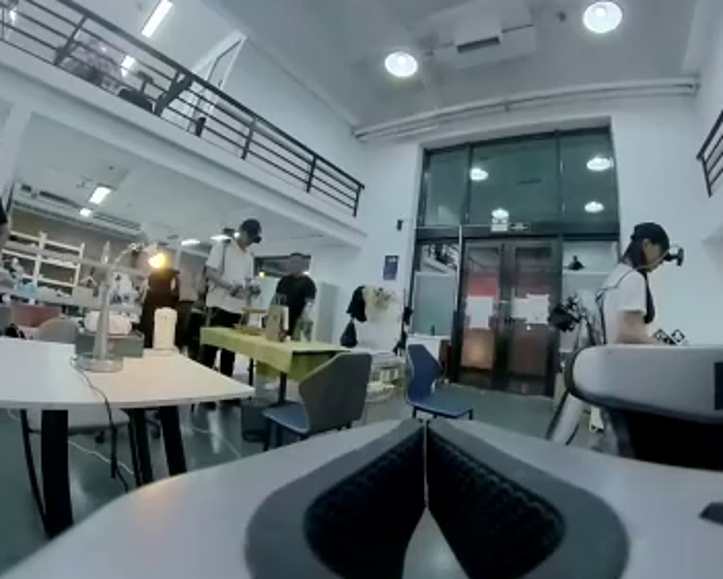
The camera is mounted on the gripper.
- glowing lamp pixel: <157, 262>
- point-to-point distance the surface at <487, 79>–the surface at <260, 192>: 4.08 meters
